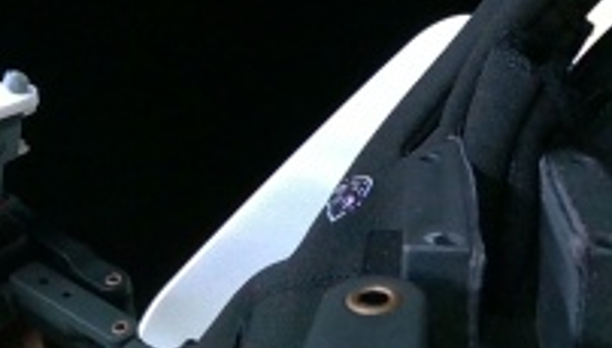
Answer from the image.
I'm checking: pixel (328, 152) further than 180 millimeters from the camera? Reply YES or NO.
YES

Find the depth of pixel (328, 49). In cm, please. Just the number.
102.7

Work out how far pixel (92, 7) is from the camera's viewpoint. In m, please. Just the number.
0.912

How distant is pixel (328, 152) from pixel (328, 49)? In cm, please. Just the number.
64.8

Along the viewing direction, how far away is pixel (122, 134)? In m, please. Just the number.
0.990

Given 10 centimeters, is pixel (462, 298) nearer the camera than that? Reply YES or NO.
YES

